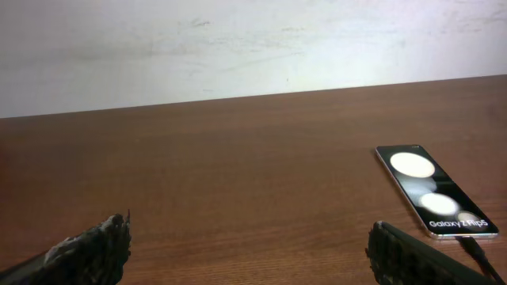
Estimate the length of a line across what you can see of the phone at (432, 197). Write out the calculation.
Actual size ≈ 16.6 cm
Edges: (384, 146), (467, 235)
Size in the image = √((467 − 384)² + (235 − 146)²) = 122 px
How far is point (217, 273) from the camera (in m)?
0.261
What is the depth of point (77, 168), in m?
0.427
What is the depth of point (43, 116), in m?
0.607
